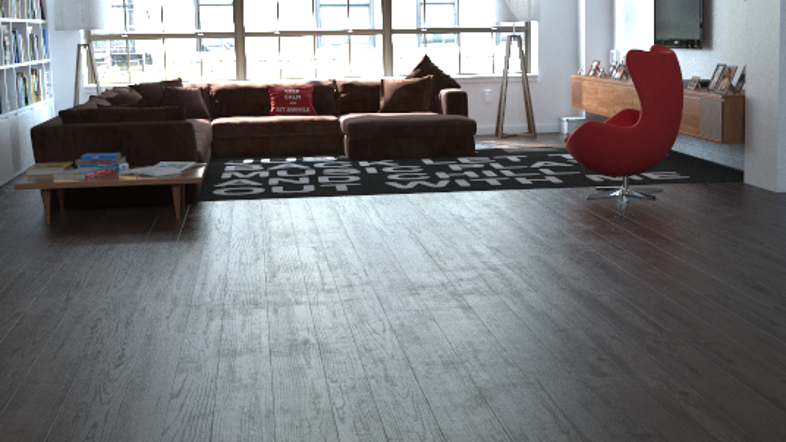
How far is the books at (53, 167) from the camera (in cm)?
843.2
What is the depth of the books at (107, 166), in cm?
854.5
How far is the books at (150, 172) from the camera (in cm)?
820.1
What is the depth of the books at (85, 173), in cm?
814.2
